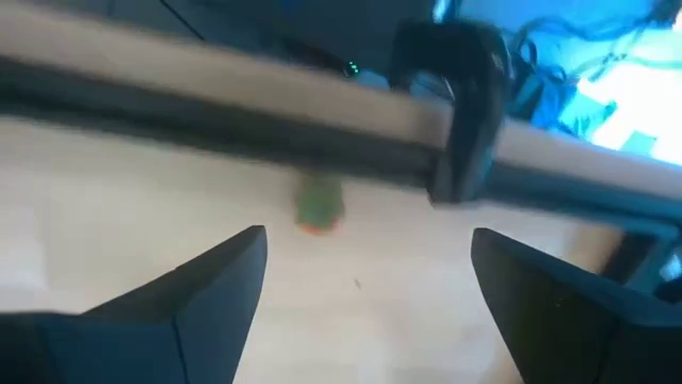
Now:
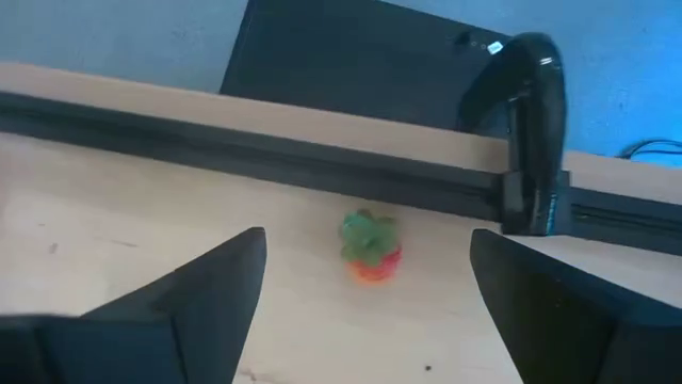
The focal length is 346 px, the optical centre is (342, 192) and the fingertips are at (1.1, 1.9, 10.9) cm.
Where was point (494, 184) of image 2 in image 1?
[430, 163]
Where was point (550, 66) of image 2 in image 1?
[501, 71]
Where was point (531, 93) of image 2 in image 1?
[479, 90]
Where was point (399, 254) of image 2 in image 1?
[342, 213]
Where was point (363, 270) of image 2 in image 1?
[314, 228]
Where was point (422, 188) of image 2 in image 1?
[368, 164]
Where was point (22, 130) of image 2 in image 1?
out of view
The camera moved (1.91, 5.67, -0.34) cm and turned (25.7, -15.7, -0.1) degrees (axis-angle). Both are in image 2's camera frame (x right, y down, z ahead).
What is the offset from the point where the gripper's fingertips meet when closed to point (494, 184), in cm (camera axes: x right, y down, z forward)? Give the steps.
In image 1: (430, 163)
Lens distortion: small
With the camera's turn undone = (430, 163) rotated by (-25.7, 15.7, 0.1) degrees = (554, 332)
Disparity in y = 332 − 184 = 148 px
Pixels from centre = 332 − 192 = 140 px
Depth = (focal length × move down − pixels from centre × move ahead) / disparity = (346 × 5.67 − 140 × (-0.34)) / 148 = (1961.82 − (-47.6)) / 148 = 2009.42 / 148 = 13.6 cm
Right of the camera = (x − centre x) × depth / focal length = (494 − 342) × 13.6 / 346 = 6.0 cm
Down from the camera = (y − centre y) × depth / focal length = (184 − 192) × 13.6 / 346 = -0.3 cm
From the fingertips = (right, down, depth) − fingertips = (6.0, -0.3, 13.6) − (1.1, 1.9, 10.9) = (4.9, -2.2, 2.7) cm
Between the fingers? no
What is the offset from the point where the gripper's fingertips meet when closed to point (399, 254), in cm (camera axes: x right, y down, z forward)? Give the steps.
In image 1: (342, 213)
Lens distortion: small
With the camera's turn undone = (342, 213) rotated by (-25.7, 15.7, 0.1) degrees = (448, 391)
Disparity in y = 391 − 254 = 137 px
Pixels from centre = 391 − 192 = 199 px
Depth = (focal length × move down − pixels from centre × move ahead) / disparity = (346 × 5.67 − 199 × (-0.34)) / 137 = (1961.82 − (-67.66)) / 137 = 2029.48 / 137 = 14.8 cm
Right of the camera = (x − centre x) × depth / focal length = (399 − 342) × 14.8 / 346 = 2.4 cm
Down from the camera = (y − centre y) × depth / focal length = (254 − 192) × 14.8 / 346 = 2.7 cm
From the fingertips = (right, down, depth) − fingertips = (2.4, 2.7, 14.8) − (1.1, 1.9, 10.9) = (1.3, 0.8, 3.9) cm
Between the fingers? no
